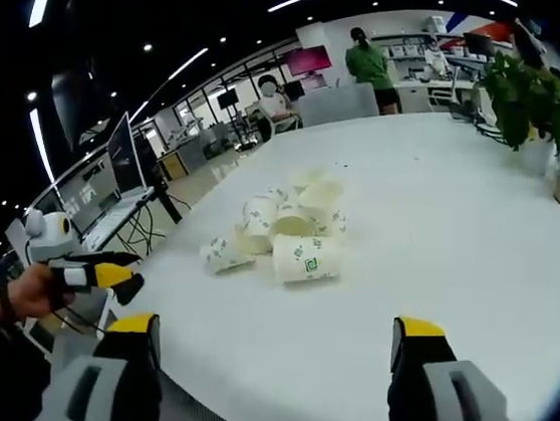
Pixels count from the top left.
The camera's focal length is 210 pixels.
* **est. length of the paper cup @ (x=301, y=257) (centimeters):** 8.7
